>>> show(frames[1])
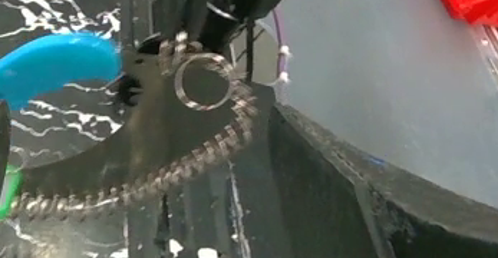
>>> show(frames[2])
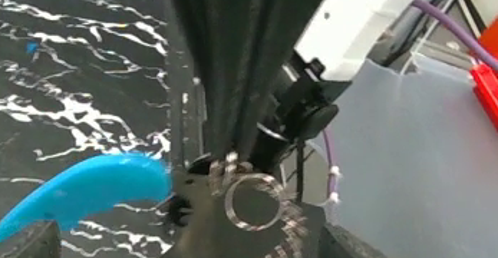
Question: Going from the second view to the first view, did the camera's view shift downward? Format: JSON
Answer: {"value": "yes"}

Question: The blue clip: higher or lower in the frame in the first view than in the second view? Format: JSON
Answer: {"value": "higher"}

